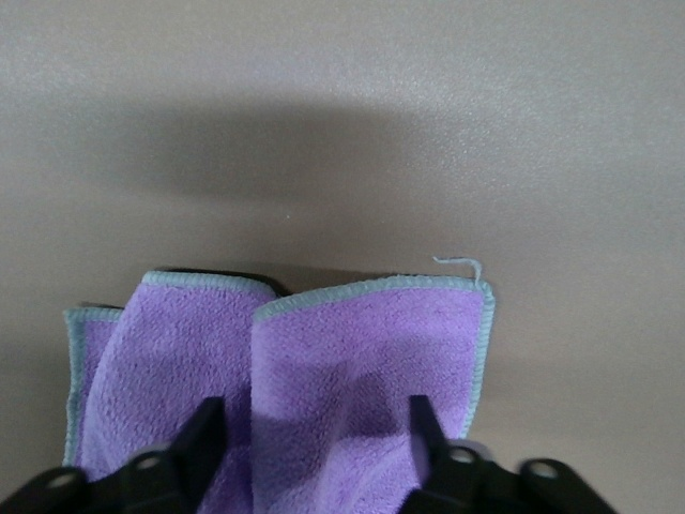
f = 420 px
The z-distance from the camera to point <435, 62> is 14 centimetres.
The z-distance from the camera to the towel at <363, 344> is 15 centimetres.
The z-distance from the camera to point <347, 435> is 15 centimetres.
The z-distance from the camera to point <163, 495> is 9 centimetres.
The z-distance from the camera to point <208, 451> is 14 centimetres.
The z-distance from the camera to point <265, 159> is 15 centimetres.
